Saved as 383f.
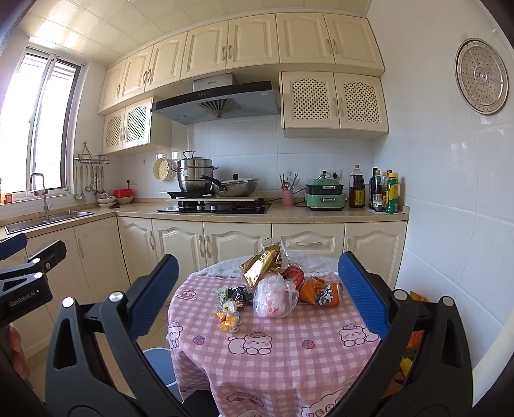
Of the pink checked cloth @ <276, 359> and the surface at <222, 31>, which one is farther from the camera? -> surface at <222, 31>
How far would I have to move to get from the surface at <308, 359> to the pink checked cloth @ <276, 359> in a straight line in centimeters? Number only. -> 5.4
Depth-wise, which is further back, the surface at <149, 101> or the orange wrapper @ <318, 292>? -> surface at <149, 101>
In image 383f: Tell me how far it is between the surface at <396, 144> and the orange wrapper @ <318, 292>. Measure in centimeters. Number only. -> 111.1
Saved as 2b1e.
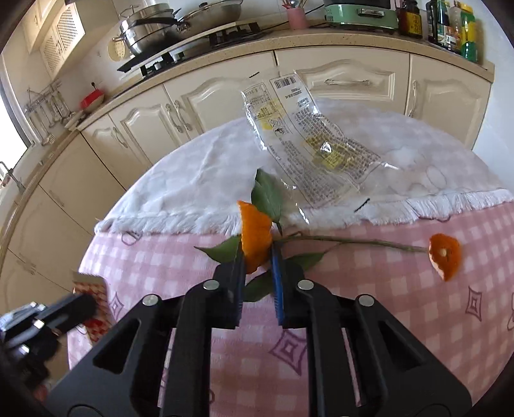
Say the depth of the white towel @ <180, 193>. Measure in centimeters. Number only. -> 19.7
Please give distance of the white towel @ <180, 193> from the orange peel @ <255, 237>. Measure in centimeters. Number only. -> 12.5
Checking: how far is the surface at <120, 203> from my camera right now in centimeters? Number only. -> 22.2
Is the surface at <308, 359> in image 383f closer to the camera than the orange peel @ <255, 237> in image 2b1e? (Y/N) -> N
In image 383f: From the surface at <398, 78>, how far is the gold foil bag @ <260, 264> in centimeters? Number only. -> 128.4
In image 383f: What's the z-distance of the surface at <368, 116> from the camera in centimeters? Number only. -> 111.9
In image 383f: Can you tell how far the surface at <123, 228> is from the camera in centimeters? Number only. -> 126.5
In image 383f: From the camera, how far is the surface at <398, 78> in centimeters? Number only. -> 81.6
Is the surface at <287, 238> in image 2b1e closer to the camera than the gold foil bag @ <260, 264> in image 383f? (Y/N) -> Y
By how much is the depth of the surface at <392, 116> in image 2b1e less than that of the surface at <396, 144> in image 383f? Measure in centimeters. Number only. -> 81.0
